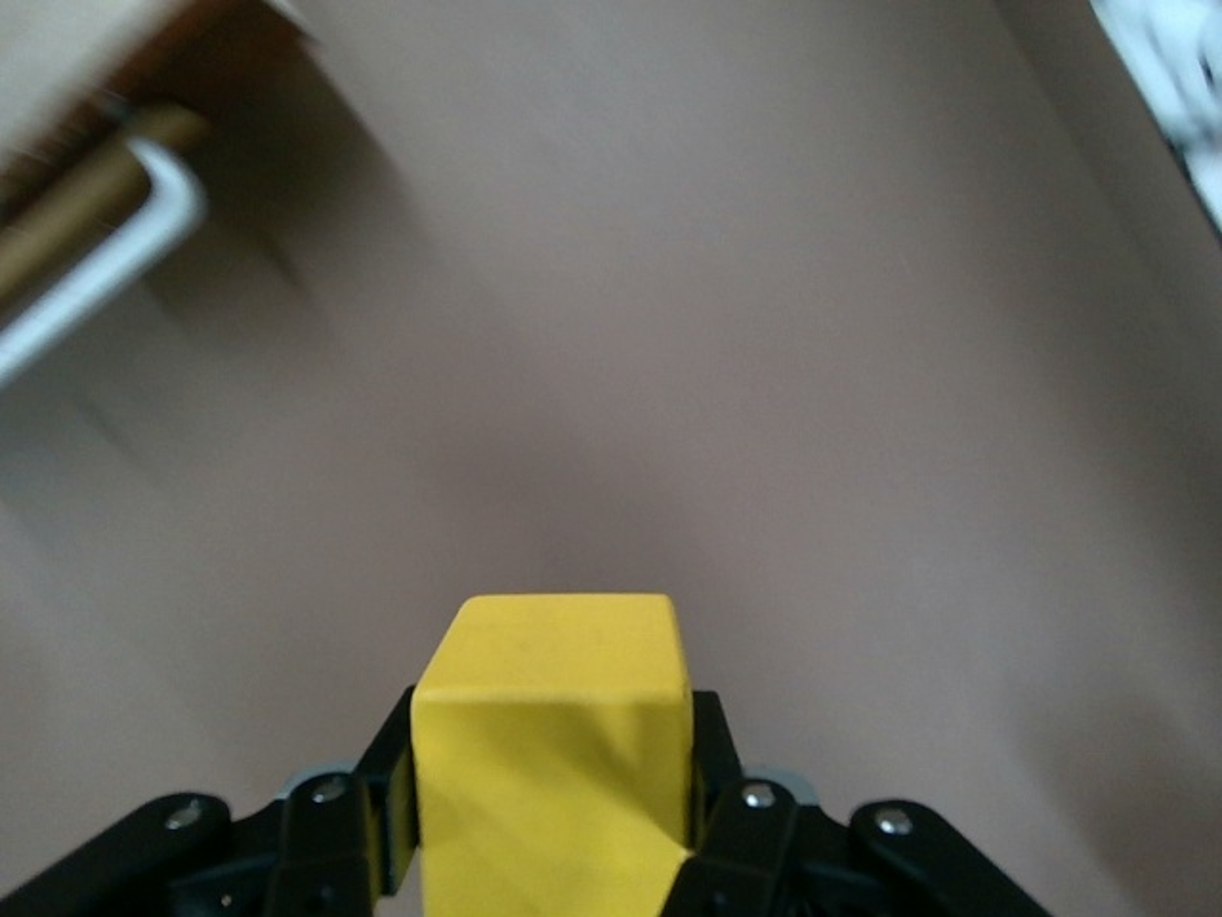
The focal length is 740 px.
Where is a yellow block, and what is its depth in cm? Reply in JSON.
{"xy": [554, 698], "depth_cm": 13.4}
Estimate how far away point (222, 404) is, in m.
0.487
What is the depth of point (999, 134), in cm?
43.8
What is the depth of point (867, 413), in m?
0.473
